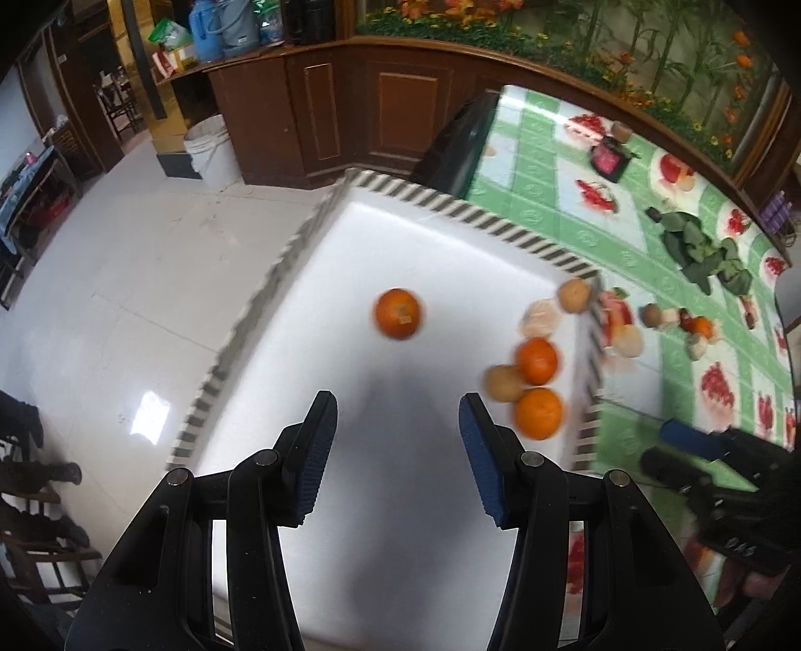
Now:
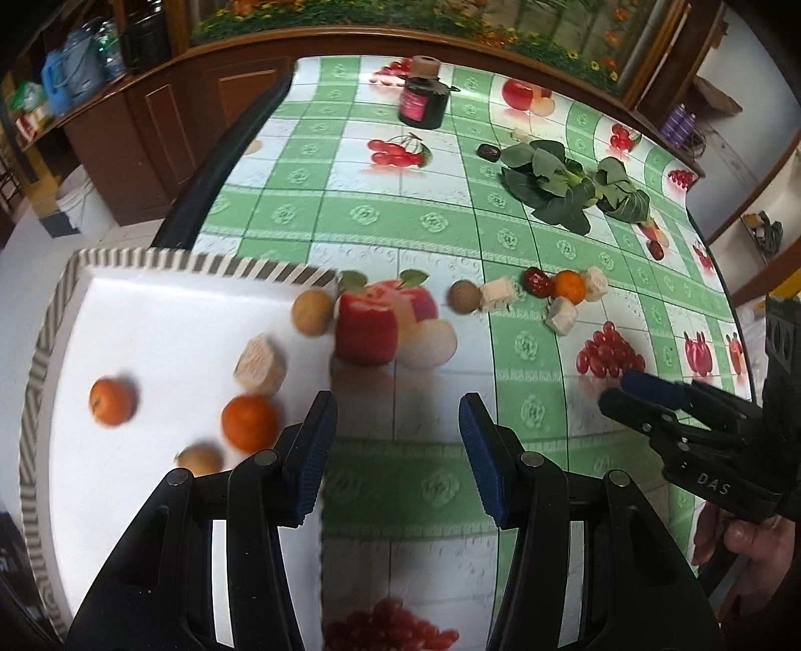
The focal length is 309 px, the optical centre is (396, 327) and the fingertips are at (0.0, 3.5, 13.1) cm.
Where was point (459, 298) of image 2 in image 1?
[650, 315]
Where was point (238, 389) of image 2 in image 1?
[520, 336]
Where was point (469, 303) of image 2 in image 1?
[655, 321]
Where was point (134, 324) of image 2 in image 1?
[414, 256]
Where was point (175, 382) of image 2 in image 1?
[461, 316]
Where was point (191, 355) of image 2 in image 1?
[478, 299]
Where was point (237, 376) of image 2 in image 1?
[526, 324]
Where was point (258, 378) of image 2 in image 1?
[549, 329]
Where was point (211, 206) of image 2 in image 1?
[469, 187]
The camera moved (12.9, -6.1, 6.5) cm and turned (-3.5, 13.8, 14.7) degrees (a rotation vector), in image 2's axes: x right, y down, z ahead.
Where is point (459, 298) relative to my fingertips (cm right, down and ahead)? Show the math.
Same point in image 1: (650, 315)
Lens distortion: too large to triangulate
Estimated depth: about 20.3 cm
Right of the camera = (x - centre x) * depth / focal length = (459 - 396) * 20.3 / 309 = 4.1 cm
Down from the camera = (y - centre y) * depth / focal length = (298 - 327) * 20.3 / 309 = -1.9 cm
From the fingertips = (right, down, depth) - fingertips = (4.1, -1.9, 20.3) - (0.0, 3.5, 13.1) = (4.1, -5.4, 7.2) cm
Between the fingers? no
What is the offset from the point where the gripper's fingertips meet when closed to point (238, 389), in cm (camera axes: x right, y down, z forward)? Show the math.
Same point in image 1: (520, 336)
Lens distortion: too large to triangulate
Estimated depth: about 16.6 cm
Right of the camera: about -9.5 cm
Down from the camera: about 3.7 cm
From the fingertips = (right, down, depth) - fingertips = (-9.5, 3.7, 16.6) - (0.0, 3.5, 13.1) = (-9.5, 0.2, 3.5) cm
Between the fingers? no
